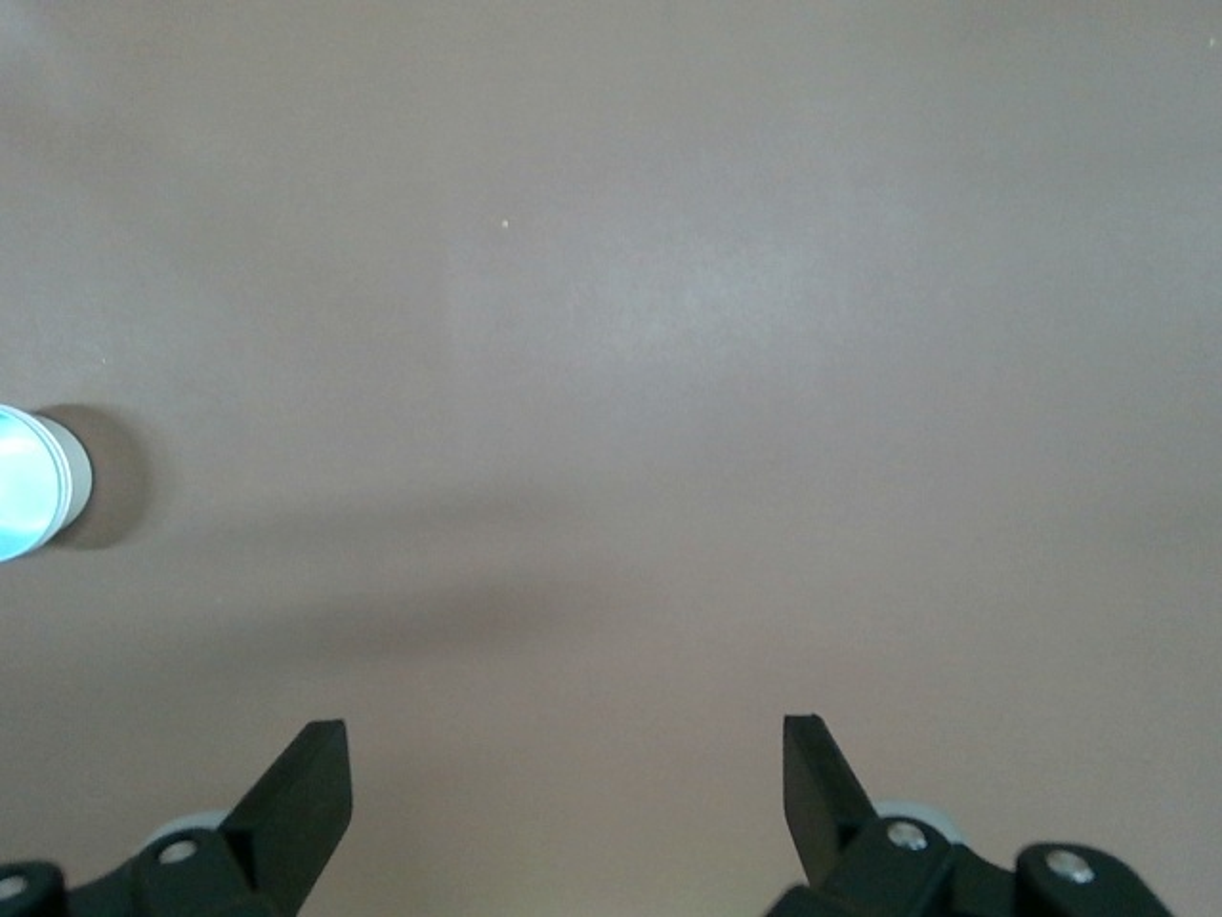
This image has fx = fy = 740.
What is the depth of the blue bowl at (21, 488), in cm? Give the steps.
True size ~ 9.5 cm
Edge pixels: (46, 419), (46, 543)
Size in pixels = 543 - 419 = 124 px
Distance from the camera = focal length * true size / size in pixels = 740 * 9.5 / 124 = 56.7 cm
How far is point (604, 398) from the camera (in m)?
0.620
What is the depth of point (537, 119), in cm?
59.4
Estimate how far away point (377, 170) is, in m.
0.593
